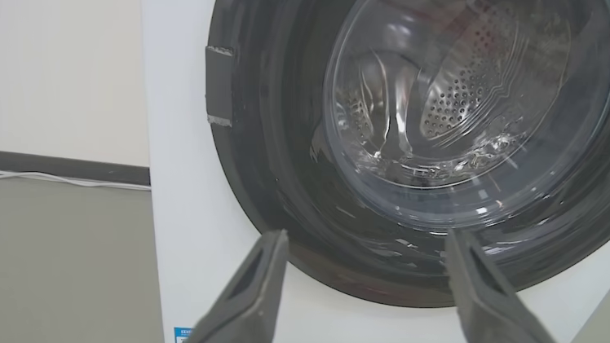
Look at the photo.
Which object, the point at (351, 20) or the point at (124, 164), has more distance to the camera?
The point at (124, 164).
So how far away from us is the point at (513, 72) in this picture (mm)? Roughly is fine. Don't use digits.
Three hundred ninety millimetres.
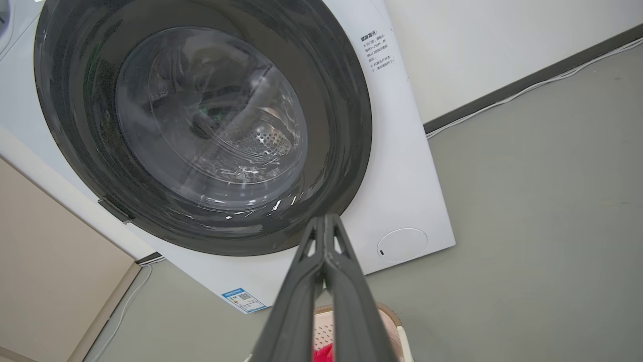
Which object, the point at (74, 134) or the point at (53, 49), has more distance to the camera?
The point at (74, 134).
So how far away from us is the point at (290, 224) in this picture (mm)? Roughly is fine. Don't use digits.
Four hundred thirty-five millimetres.
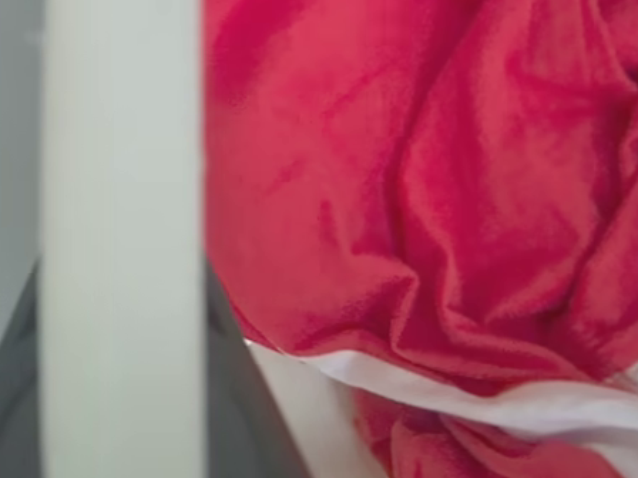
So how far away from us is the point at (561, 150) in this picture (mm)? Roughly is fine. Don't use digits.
One hundred ninety-six millimetres.
